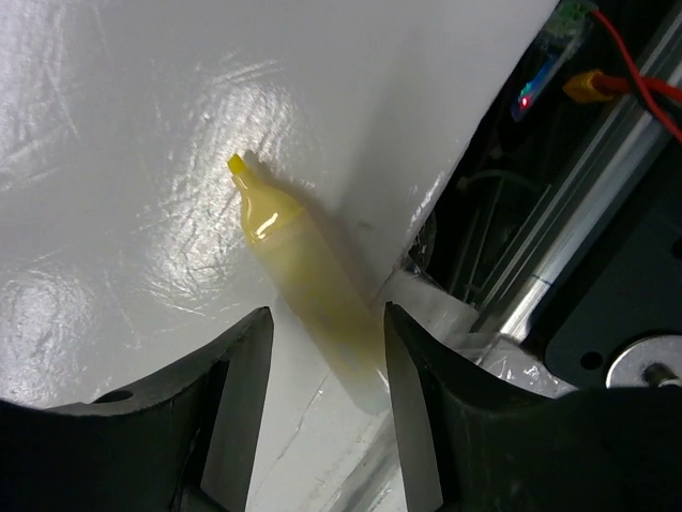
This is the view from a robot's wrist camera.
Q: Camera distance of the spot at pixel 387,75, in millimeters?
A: 126
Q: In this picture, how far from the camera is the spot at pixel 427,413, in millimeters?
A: 74
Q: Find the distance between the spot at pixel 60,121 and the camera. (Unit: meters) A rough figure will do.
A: 0.14
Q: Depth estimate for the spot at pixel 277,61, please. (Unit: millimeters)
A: 129
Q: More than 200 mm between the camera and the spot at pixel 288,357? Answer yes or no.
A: no
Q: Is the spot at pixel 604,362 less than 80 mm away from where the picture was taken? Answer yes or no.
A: no
